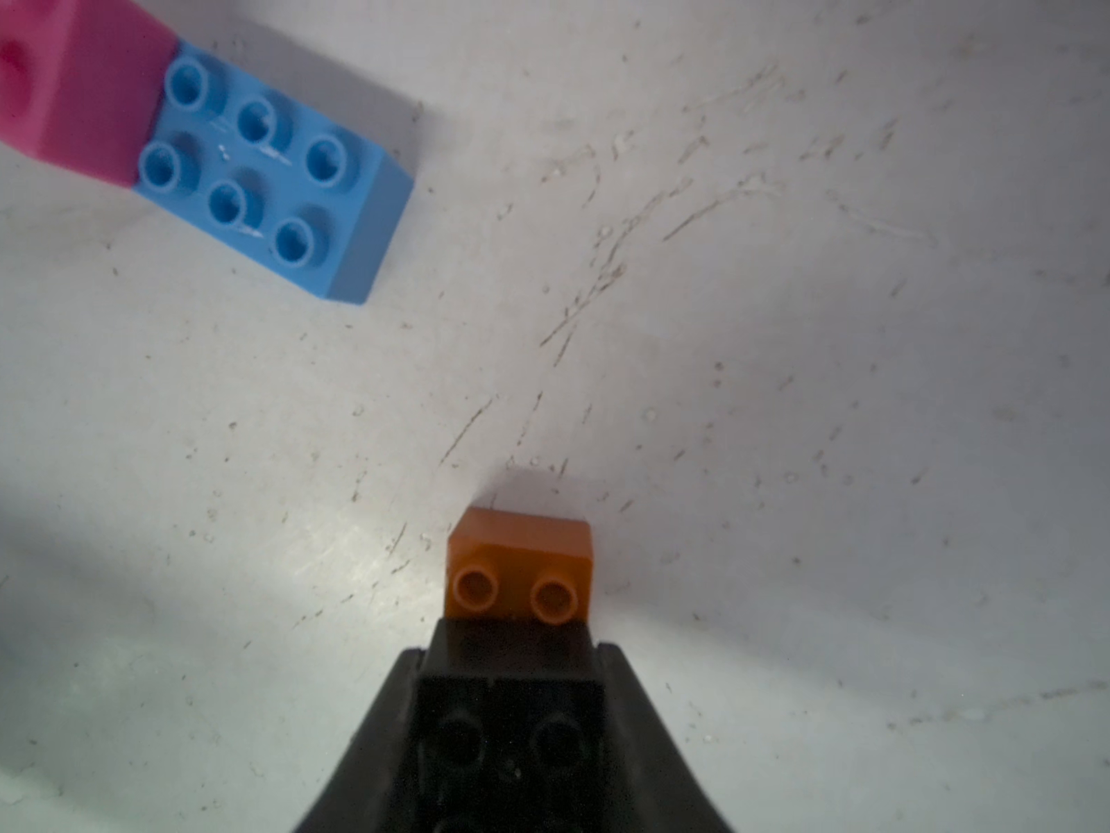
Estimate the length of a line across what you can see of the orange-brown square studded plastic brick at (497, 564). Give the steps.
True size ≈ 3.0 cm
Endpoints: (446, 561), (592, 571)
Size in the image = √((592 - 446)² + (571 - 561)²) = 146 px
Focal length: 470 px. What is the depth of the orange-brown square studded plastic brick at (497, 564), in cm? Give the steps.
Distance from the camera = focal length · true size / size in the image = 470 · 3.0 / 146 = 9.7 cm
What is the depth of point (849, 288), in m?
0.103
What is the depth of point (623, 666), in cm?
8.6
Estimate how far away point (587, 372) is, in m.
0.112
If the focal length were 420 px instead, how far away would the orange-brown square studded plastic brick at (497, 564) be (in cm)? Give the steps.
Distance from the camera = focal length · true size / size in the image = 420 · 3.0 / 146 = 8.6 cm
